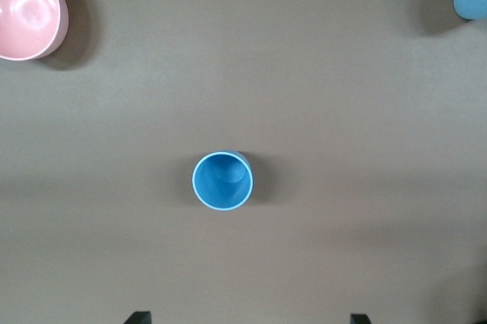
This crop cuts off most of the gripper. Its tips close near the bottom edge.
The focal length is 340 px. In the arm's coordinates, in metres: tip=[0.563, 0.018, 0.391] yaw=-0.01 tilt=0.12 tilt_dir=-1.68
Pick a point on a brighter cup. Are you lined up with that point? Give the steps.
Brighter cup: at (223, 175)
Where the gripper would land: (269, 179)
Gap right in the picture ≈ -0.075 m
Gap up in the picture ≈ 0.007 m
Picture right, in the arm's axes = (cos(yaw), sin(yaw)) = (cos(-0.01), sin(-0.01)) = (1.000, -0.010)
Picture up, in the arm's axes = (-sin(yaw), cos(yaw)) = (0.010, 1.000)
Move = gap right × picture right + gap up × picture up = -0.075 × (1.000, -0.010) + 0.007 × (0.010, 1.000) = (-0.075, 0.008) m
Target = tip + move = (0.563, 0.018) + (-0.075, 0.008) = (0.488, 0.026) m
Length of the move = √((-0.075)² + 0.008²) = 0.075 m
Lined up (within 0.02 m)? 0.075 ≥ 0.02, so no
